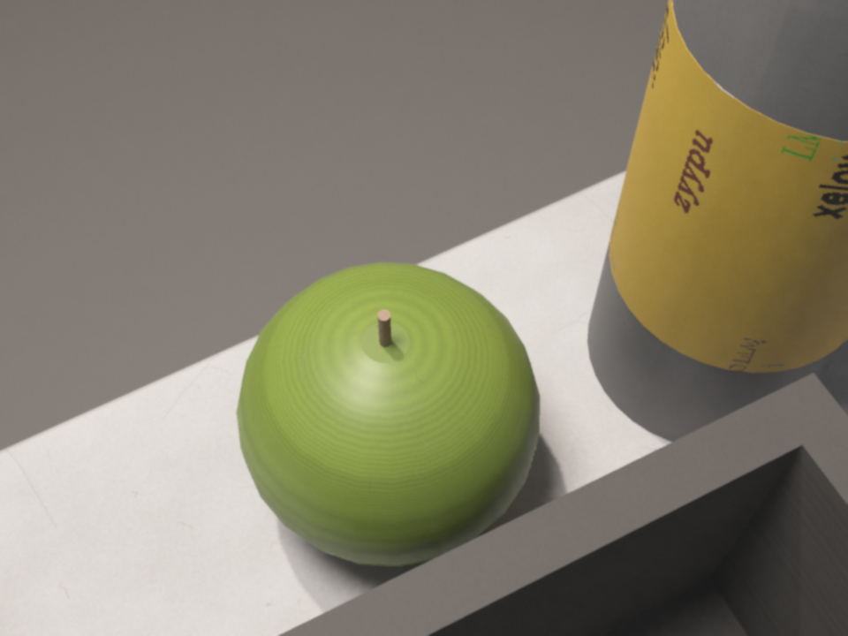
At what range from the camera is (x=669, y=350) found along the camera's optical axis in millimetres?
242

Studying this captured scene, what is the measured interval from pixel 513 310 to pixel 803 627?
0.112m

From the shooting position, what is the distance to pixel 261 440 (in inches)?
8.68

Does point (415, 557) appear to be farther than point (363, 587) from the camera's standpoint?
No

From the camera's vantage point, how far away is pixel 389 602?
174 mm

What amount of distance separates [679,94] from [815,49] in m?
0.033

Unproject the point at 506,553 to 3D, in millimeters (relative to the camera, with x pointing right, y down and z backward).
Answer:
(14, 39, -179)

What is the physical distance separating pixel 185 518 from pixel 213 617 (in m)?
0.026

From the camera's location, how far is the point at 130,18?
1452mm

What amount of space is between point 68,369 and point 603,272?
3.292ft

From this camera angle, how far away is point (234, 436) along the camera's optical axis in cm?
27.2

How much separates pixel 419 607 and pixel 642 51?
1.339 metres

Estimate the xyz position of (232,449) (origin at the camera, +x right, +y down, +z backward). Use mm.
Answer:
(-48, 33, -270)

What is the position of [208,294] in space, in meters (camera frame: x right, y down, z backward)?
(-0.242, -0.026, -1.219)

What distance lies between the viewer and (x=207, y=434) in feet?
0.895

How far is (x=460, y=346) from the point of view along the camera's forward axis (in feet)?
0.714

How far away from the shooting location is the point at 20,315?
120.4cm

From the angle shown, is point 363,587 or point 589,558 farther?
point 363,587

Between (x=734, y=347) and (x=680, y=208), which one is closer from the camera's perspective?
(x=680, y=208)

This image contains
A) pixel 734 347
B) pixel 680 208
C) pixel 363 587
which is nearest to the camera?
pixel 680 208

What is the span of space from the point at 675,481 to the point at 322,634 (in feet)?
0.212

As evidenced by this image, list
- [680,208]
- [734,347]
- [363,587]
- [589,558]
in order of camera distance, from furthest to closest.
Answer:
[363,587] > [734,347] > [680,208] > [589,558]

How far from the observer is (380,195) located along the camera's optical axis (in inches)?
50.93
